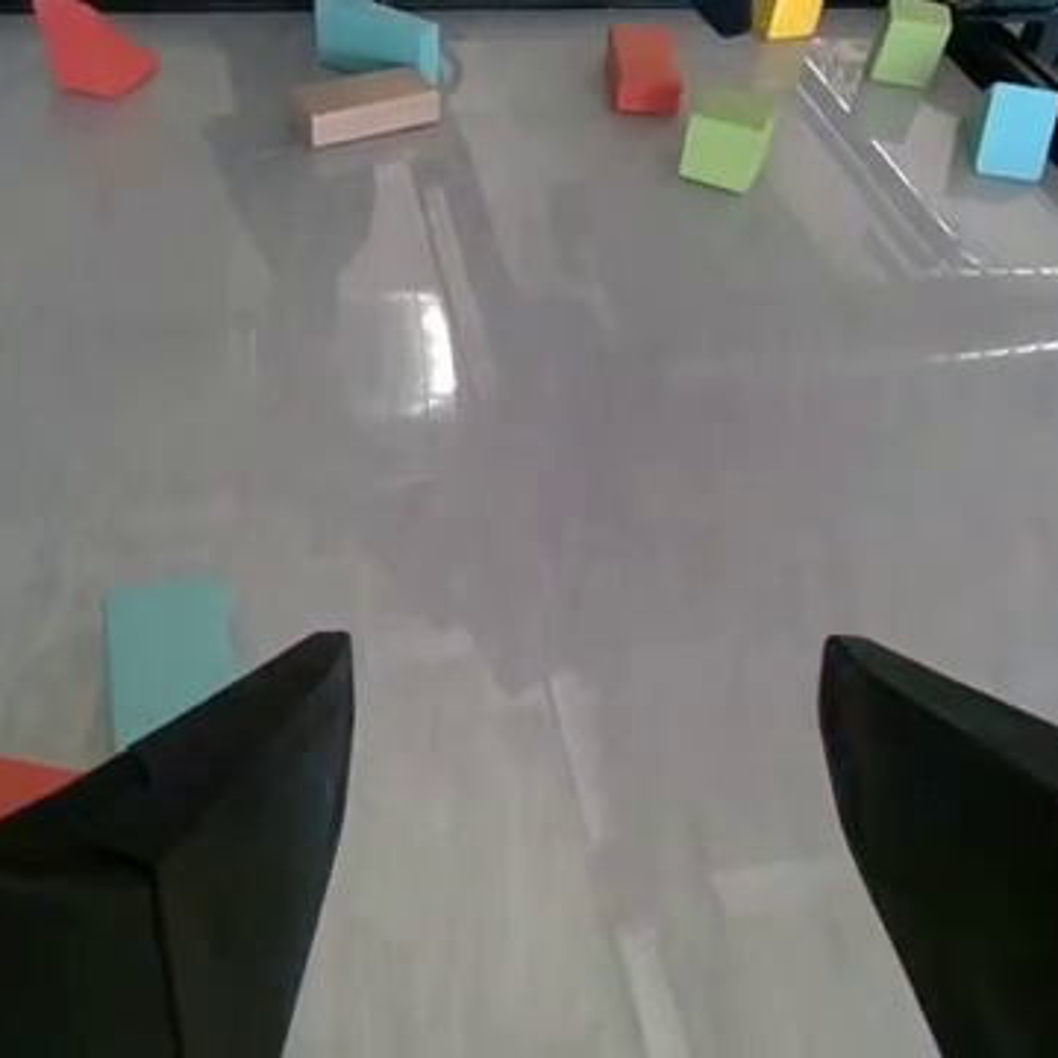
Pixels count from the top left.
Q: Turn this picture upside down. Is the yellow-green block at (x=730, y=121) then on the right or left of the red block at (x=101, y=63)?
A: left
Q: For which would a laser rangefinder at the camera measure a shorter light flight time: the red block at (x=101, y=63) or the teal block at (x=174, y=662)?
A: the teal block
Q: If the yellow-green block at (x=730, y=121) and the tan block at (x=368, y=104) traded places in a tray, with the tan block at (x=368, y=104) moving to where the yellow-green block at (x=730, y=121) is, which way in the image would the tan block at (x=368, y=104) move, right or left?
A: right
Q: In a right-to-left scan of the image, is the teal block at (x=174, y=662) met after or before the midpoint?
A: after
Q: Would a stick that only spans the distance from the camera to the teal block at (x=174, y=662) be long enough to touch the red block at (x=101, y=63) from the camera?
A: no
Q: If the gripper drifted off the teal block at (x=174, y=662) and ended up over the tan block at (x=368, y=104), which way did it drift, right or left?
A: right
